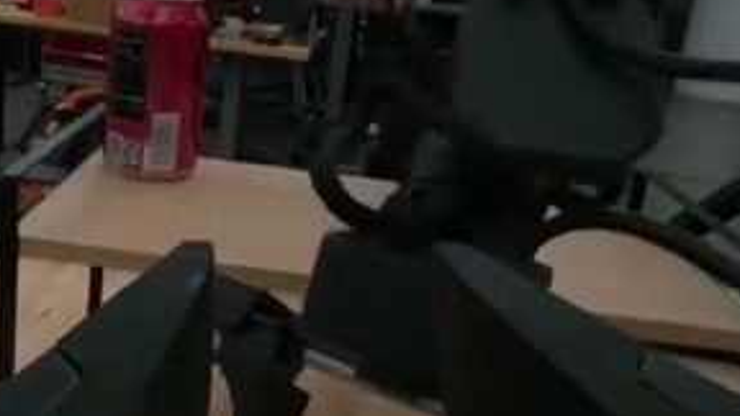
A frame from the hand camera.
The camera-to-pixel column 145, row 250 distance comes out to 44 cm.
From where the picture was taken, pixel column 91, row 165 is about 55 cm away.
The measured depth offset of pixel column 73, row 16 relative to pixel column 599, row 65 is 250 cm.
